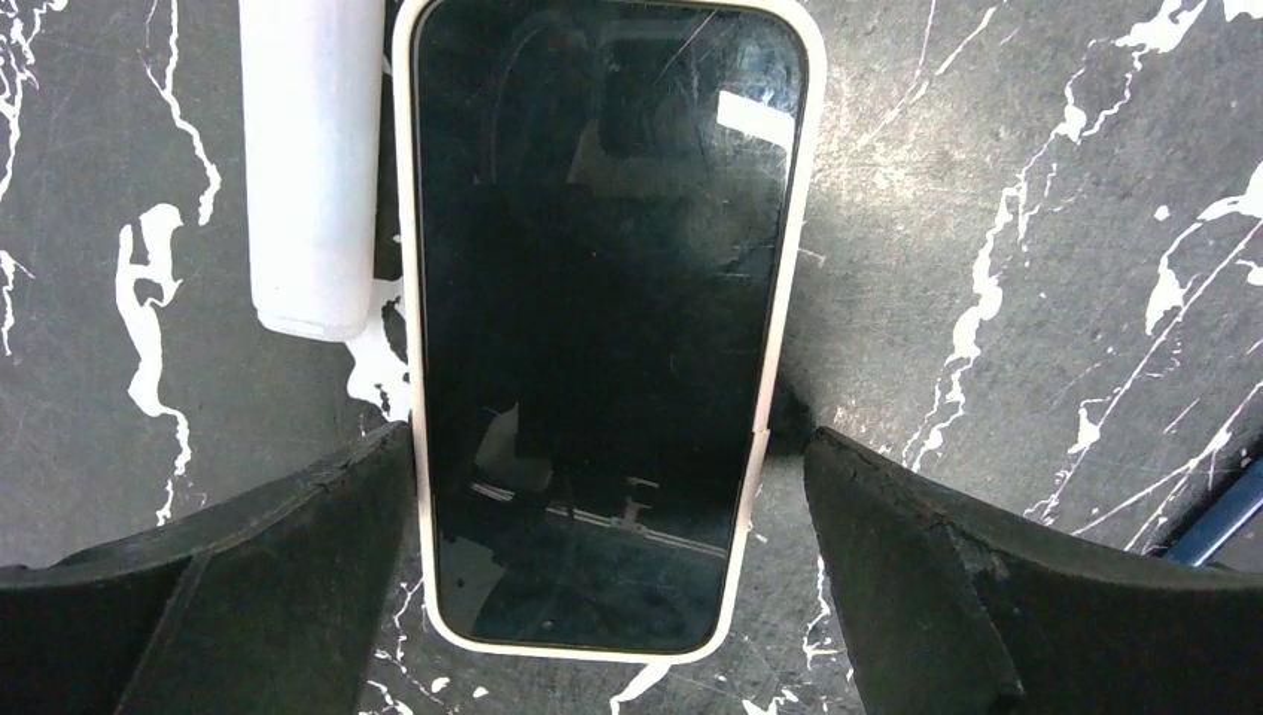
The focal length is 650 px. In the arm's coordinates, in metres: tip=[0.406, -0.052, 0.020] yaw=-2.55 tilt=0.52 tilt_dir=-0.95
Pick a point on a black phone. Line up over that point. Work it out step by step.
Black phone: at (606, 119)
Spot straight below the gripper: (609, 440)
Gap right in the image ≈ 0.000 m
Gap up in the image ≈ 0.070 m
Image right, in the arm's axes = (cos(yaw), sin(yaw)) = (cos(-2.55), sin(-2.55)) = (-0.830, -0.558)
Image up, in the arm's axes = (-sin(yaw), cos(yaw)) = (0.558, -0.830)
Move = gap right · image right + gap up · image up = 0.000 · (-0.830, -0.558) + 0.070 · (0.558, -0.830) = (0.039, -0.058) m
Target = tip + move = (0.406, -0.052) + (0.039, -0.058) = (0.445, -0.110) m
Length of the move = √(0.039² + (-0.058)²) = 0.070 m
Already lined up (within 0.02 m)? 0.070 ≥ 0.02, so no
